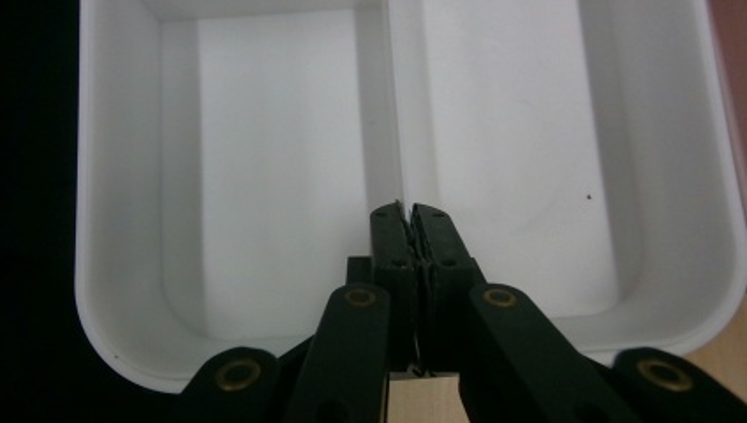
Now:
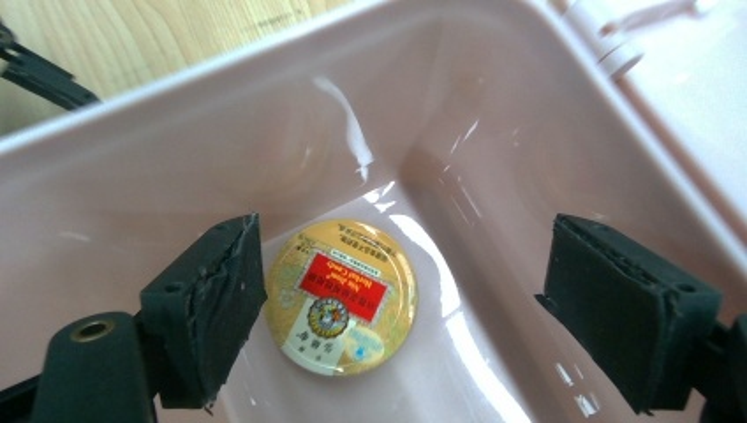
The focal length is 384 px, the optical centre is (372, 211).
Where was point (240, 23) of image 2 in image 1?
out of view
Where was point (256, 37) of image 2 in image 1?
out of view
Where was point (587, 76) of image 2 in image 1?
out of view
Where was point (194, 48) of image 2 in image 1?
out of view
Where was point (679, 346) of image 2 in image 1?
on the gripper
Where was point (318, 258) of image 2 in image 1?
out of view
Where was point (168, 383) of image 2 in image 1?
on the gripper
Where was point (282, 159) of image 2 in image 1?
out of view
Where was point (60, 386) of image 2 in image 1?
on the gripper
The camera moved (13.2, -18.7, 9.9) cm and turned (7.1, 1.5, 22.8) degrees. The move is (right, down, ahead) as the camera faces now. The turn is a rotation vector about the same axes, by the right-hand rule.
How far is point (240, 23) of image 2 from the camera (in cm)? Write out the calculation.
In image 1: out of view, so can't triangulate
Estimated depth ≈ 24.5 cm
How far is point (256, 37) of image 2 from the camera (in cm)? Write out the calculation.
In image 1: out of view, so can't triangulate
Estimated depth ≈ 24.3 cm
